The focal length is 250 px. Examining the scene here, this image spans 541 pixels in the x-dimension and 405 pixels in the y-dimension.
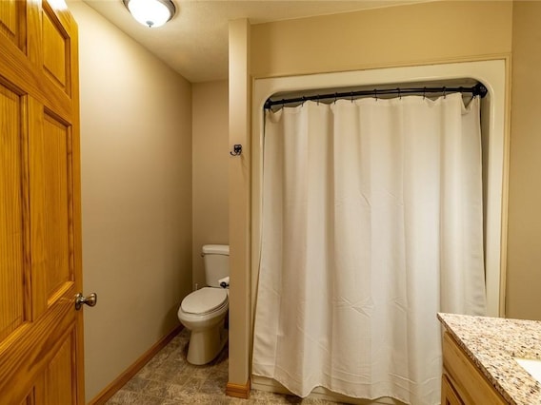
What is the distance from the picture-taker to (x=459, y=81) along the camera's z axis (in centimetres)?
157

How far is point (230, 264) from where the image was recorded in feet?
5.46

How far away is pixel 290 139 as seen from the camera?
1697 millimetres

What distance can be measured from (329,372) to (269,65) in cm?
205

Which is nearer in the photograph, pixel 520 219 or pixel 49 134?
pixel 49 134

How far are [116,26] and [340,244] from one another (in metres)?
2.08

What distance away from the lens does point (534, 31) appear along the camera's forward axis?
47.7 inches

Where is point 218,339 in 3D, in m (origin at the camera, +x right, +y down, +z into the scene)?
(-0.43, 1.13, 2.08)

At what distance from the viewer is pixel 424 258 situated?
1.52 metres

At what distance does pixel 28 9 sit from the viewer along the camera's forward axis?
26.4 inches

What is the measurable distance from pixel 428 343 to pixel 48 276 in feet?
6.22

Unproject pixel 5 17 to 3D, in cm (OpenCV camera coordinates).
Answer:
(-63, -44, 60)

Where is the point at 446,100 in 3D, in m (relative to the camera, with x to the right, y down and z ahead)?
(1.05, -0.61, 1.49)

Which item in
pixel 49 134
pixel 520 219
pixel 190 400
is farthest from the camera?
pixel 190 400

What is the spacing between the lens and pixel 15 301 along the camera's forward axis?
65 cm

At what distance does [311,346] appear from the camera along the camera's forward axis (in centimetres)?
163

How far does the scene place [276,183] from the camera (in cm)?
174

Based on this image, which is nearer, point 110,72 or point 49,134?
point 49,134

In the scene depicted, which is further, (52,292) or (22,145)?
(52,292)

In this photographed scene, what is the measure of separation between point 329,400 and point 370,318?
2.11 ft

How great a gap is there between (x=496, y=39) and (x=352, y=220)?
129cm

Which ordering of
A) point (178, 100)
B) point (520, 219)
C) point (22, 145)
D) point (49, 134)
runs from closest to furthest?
1. point (22, 145)
2. point (49, 134)
3. point (520, 219)
4. point (178, 100)

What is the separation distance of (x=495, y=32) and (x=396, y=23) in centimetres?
53
